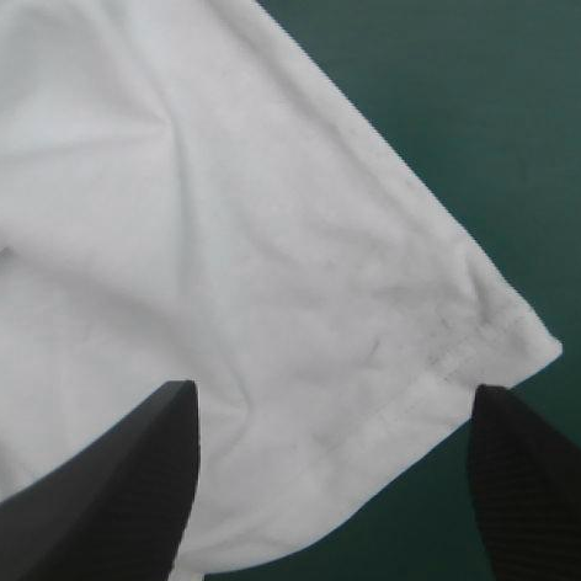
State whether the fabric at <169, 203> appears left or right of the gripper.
Left.

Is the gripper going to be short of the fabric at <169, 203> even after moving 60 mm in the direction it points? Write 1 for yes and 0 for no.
1

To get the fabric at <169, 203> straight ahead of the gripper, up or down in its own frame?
Up.

